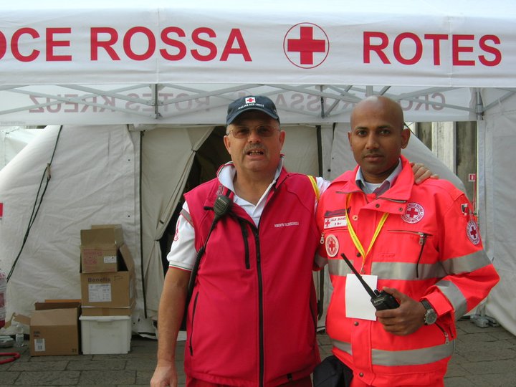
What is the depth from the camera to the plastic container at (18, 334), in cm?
537.9
